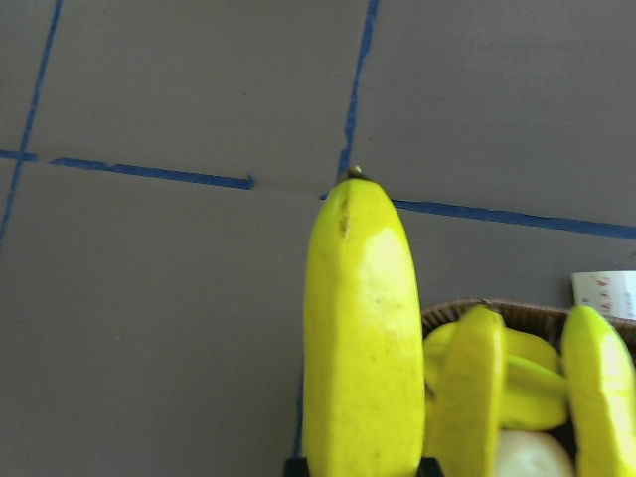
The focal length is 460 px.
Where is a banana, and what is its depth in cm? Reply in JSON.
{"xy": [363, 421], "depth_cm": 11.9}
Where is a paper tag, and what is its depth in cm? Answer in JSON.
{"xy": [608, 292], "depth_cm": 35.1}
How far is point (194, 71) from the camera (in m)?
0.50
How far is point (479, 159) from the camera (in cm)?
40.2
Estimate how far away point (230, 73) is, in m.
0.49
